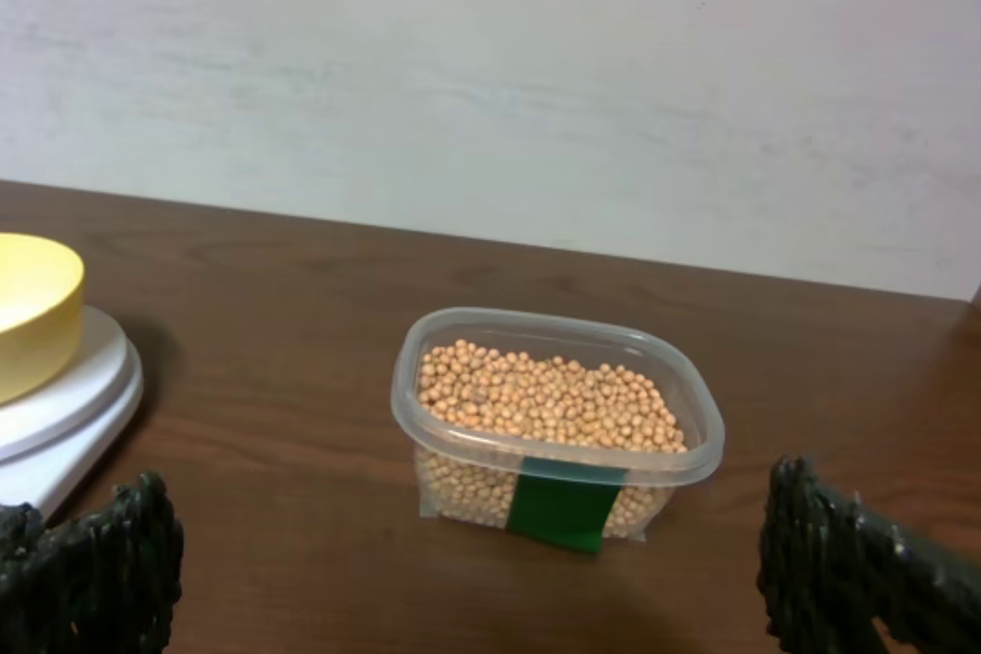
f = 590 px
> is the white scale @ (9,455) close enough for the fingertips if they can only reach 160 mm?
a. Yes b. No
b.
> Which way, left or right, should the white scale @ (9,455) be dragged across the image to reach the green label @ (562,507)?
a. left b. right
b.
